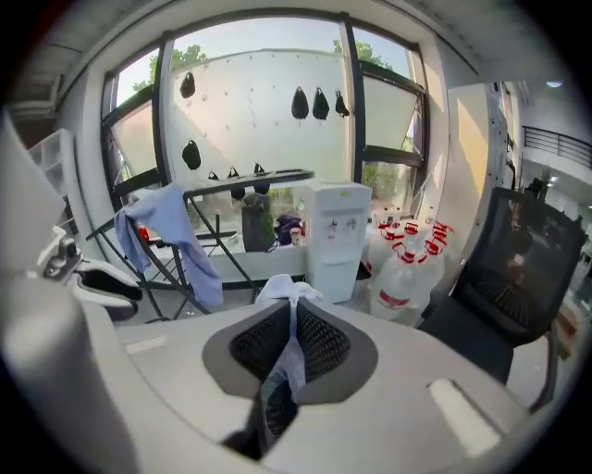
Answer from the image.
Q: Hey, which is nearer the camera, the spot at pixel [376, 193] or the spot at pixel [413, 225]? Use a full sentence.
A: Comparing the spot at pixel [376, 193] with the spot at pixel [413, 225], the nearer to the camera is the spot at pixel [413, 225].
Q: What's the depth of the spot at pixel [403, 254] in this frame? Use a full sentence.
A: Along the camera's viewing axis, the spot at pixel [403, 254] is 686 mm out.
Q: Can you tell if the spot at pixel [391, 241] is closer to the camera than the spot at pixel [422, 269]? (Y/N)
A: N
Q: which one closer to camera, the spot at pixel [290, 158] or the spot at pixel [375, 182]? Use a full sentence.
A: In the depth comparison of the spot at pixel [290, 158] and the spot at pixel [375, 182], the closer one is the spot at pixel [290, 158].
